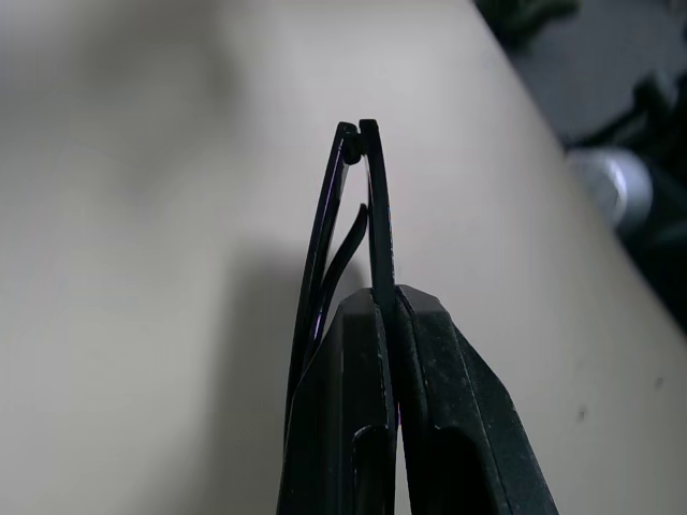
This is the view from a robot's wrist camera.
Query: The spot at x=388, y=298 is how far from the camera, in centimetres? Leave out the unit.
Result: 8.5
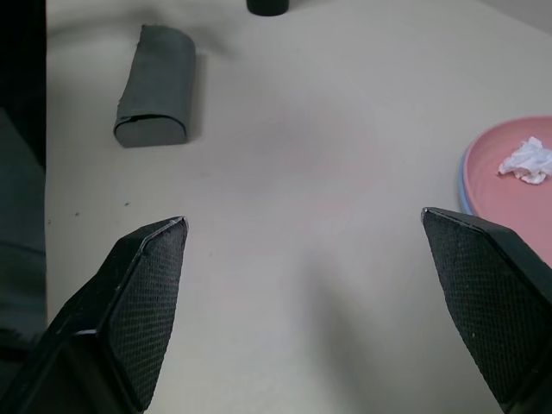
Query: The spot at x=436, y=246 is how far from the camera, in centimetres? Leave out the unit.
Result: 9.4
